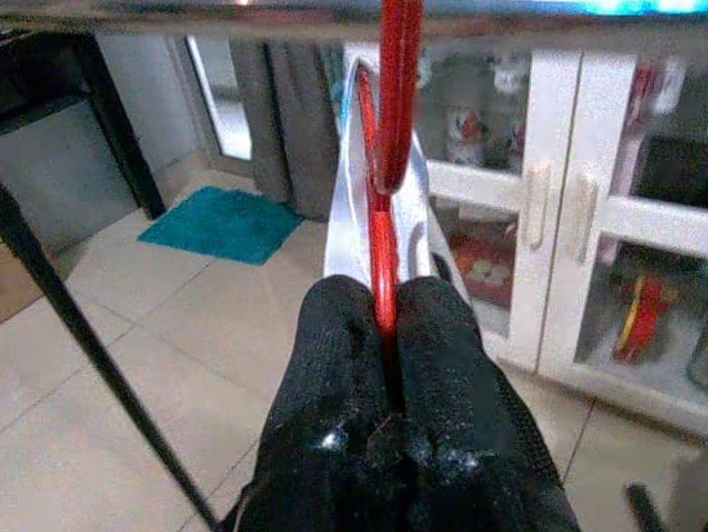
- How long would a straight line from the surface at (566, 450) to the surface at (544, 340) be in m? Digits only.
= 0.193
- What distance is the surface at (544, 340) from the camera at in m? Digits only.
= 0.900
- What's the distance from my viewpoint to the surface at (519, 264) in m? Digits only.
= 0.837
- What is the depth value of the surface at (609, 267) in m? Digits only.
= 0.812
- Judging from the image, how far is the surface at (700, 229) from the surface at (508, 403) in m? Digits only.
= 0.721
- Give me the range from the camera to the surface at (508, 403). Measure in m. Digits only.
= 0.068
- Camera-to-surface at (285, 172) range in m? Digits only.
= 1.371
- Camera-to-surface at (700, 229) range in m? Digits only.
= 0.653
